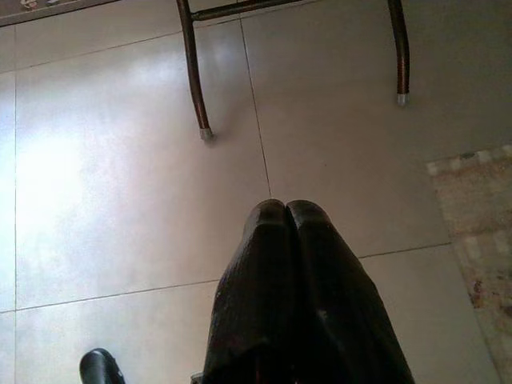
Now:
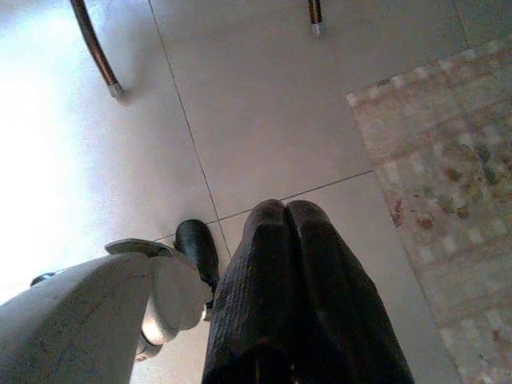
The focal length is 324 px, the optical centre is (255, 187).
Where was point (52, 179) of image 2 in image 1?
[134, 206]
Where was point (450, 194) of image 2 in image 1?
out of view
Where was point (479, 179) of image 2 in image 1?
out of view
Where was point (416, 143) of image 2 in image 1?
[501, 221]
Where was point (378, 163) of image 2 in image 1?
[456, 237]
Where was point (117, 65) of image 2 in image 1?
[210, 112]
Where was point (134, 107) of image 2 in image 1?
[219, 151]
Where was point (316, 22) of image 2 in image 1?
[403, 92]
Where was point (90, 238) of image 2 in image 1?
[158, 268]
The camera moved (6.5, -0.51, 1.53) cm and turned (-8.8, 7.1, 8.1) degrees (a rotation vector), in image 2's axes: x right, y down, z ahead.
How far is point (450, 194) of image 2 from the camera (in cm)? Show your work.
Match in image 1: out of view, so can't triangulate
Depth by eye ≈ 67.5 cm
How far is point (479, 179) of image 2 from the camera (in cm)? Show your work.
Match in image 1: out of view, so can't triangulate
Depth by eye ≈ 67.7 cm
